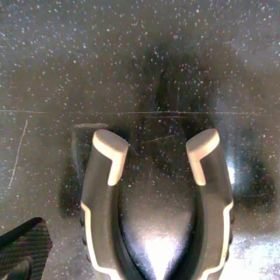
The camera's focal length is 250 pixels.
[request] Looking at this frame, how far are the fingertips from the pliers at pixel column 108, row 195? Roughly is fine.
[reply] 3 centimetres
